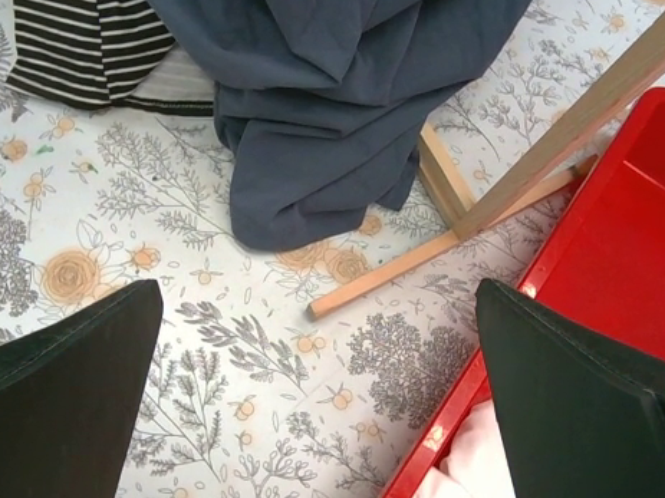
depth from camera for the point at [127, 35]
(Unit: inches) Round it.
16
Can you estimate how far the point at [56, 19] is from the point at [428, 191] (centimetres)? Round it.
31
